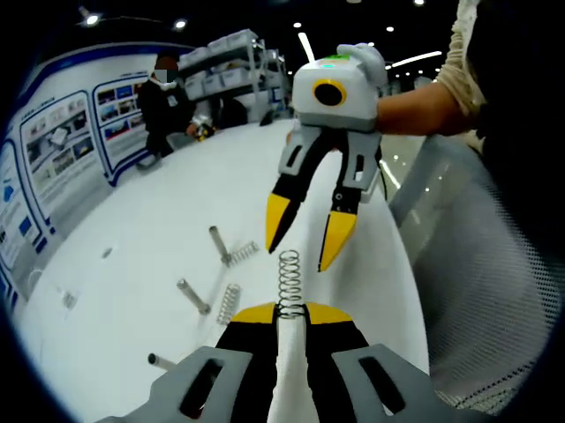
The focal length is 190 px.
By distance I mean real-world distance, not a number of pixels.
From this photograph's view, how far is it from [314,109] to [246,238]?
211 mm

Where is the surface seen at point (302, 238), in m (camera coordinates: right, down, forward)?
(0.025, 0.033, 0.274)

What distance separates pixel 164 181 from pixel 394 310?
2.515 feet

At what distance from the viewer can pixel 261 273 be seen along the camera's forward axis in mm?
229

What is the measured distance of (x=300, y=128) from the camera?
17.2 centimetres

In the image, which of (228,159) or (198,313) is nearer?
(198,313)

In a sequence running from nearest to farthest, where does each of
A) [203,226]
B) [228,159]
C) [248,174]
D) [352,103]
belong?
1. [352,103]
2. [203,226]
3. [248,174]
4. [228,159]

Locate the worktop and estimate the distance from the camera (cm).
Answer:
(158, 221), 36.6 cm

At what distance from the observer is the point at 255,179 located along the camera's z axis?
1.534 ft

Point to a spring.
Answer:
(290,268)

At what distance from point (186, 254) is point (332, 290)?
0.746 feet

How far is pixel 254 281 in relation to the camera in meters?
0.220

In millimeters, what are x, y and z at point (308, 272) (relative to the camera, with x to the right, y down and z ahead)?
(28, 70, 222)

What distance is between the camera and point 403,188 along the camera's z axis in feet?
0.944

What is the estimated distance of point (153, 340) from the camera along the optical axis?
0.146 metres

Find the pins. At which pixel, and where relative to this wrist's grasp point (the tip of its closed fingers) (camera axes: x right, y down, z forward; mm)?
(192, 295), offset (-99, 24, 49)

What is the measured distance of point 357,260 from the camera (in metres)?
0.225

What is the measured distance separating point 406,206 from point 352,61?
255mm

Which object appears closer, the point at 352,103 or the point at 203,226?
the point at 352,103

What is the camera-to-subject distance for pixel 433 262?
19.0 centimetres
